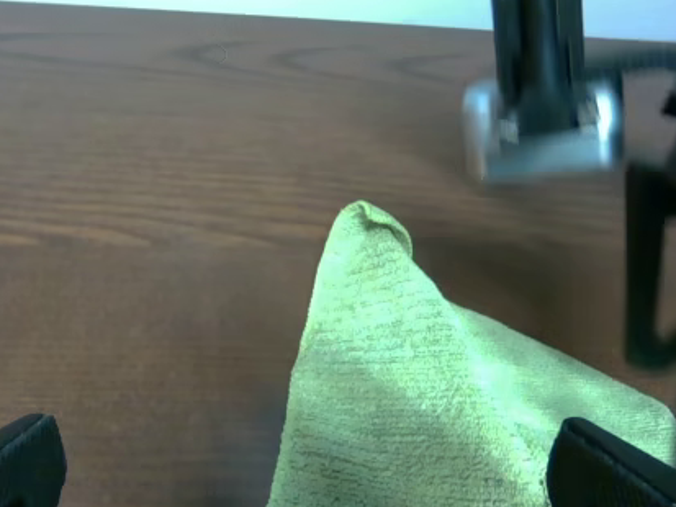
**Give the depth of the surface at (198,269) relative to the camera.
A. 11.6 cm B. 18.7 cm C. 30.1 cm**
C

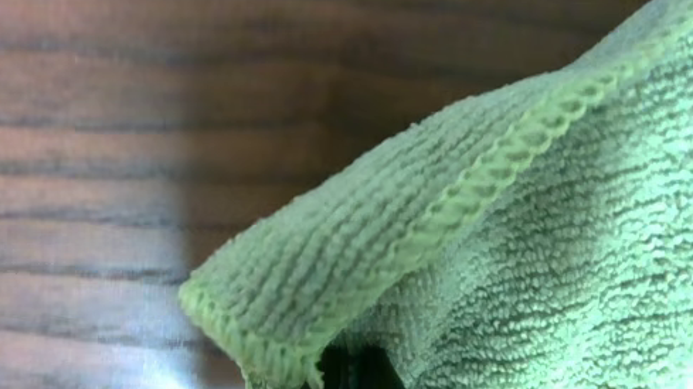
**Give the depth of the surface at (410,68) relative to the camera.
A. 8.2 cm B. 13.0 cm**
A

